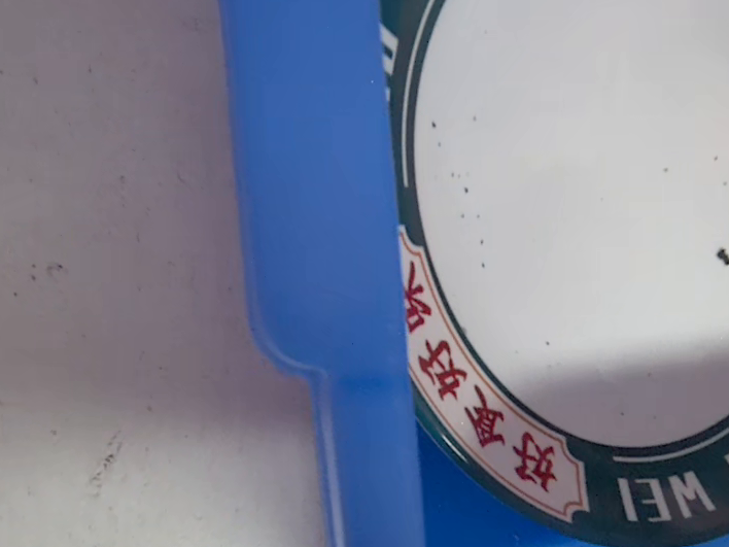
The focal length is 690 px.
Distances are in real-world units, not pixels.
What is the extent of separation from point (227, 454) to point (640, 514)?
0.364 ft

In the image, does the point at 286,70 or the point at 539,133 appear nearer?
the point at 286,70

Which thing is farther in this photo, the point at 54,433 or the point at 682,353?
the point at 682,353

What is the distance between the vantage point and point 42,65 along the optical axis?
178 millimetres

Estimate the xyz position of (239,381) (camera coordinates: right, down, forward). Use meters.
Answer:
(-0.031, 0.027, 0.181)

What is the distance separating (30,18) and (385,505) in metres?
0.14

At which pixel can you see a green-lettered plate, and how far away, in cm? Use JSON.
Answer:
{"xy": [621, 182], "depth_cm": 19.2}

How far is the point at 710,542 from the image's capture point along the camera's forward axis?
0.17 meters

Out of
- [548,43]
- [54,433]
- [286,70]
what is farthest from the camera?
[548,43]

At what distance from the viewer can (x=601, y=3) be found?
19.6 cm

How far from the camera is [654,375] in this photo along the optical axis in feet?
0.61

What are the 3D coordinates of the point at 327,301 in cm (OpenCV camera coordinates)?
(-0.4, 0.4, 9.1)

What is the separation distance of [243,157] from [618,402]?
0.438ft

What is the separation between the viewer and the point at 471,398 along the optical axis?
166 mm

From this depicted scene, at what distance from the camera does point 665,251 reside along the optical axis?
19.3 cm

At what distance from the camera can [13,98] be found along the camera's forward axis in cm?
17.6

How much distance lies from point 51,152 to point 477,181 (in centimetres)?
10.1

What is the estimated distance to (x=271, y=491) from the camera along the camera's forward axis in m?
0.18
